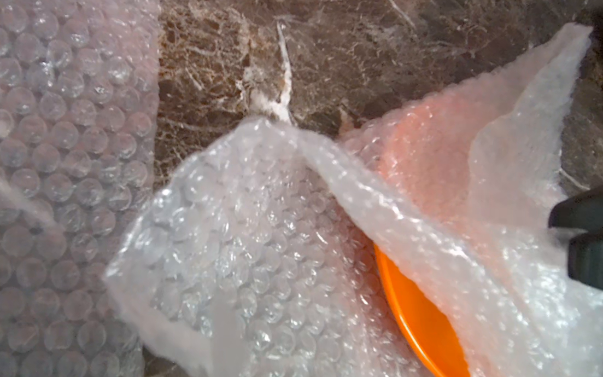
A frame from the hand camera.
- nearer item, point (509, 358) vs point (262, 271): point (262, 271)
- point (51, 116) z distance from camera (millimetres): 125
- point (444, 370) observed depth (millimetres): 157
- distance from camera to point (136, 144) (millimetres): 138
